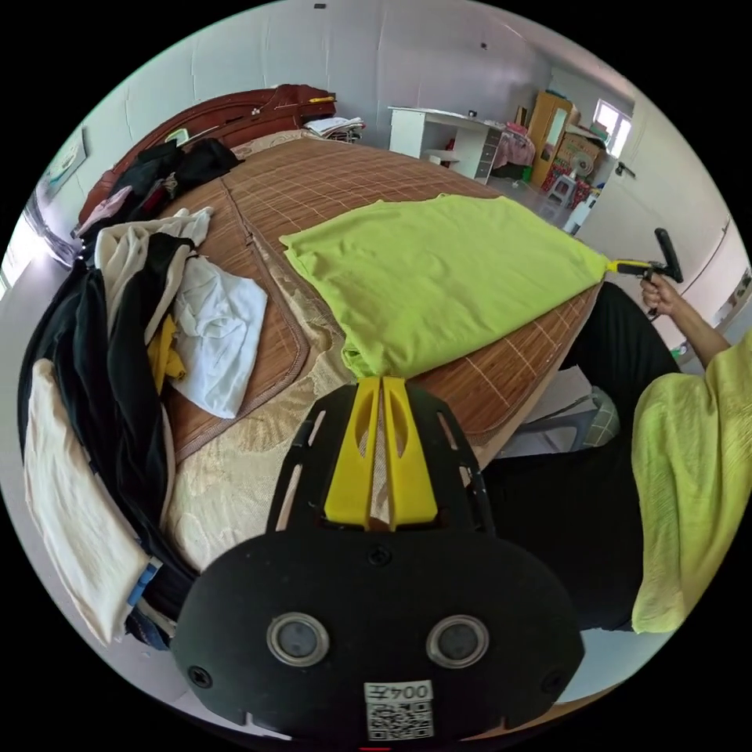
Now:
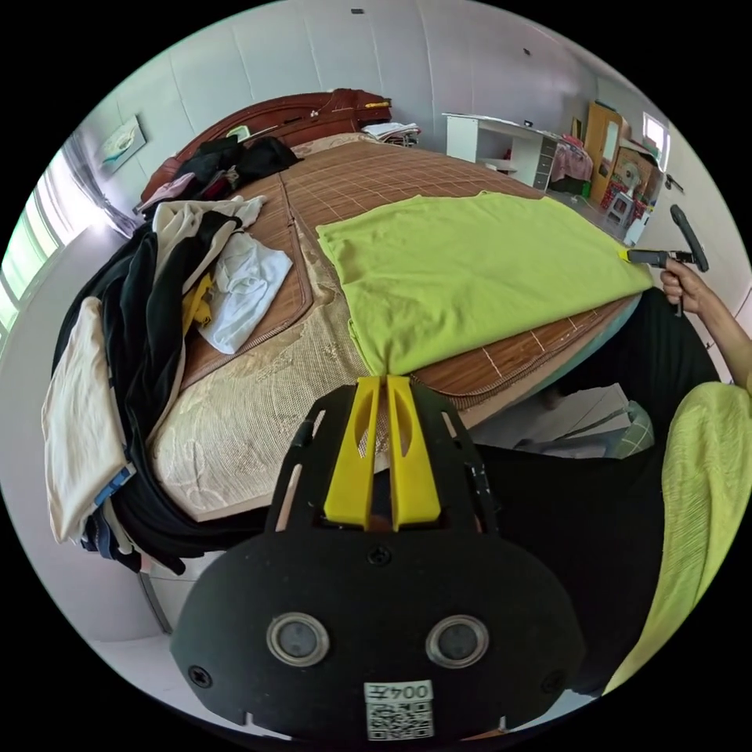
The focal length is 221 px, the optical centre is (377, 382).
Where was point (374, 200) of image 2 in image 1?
[337, 209]
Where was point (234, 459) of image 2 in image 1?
hidden
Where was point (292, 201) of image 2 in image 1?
[244, 212]
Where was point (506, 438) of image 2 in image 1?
hidden
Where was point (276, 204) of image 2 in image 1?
[225, 215]
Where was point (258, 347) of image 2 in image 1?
[263, 408]
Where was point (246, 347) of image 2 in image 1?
[246, 409]
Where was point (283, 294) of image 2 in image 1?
[269, 337]
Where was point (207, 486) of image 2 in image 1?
hidden
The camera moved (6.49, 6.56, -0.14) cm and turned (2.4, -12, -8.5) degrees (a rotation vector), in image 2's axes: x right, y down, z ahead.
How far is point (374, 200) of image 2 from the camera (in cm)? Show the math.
Same point in image 1: (337, 209)
Lens distortion: too large to triangulate
Depth by eye ≈ 43.7 cm
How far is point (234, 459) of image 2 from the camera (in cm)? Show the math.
Same point in image 1: hidden, so can't triangulate
Depth by eye ≈ 17.8 cm
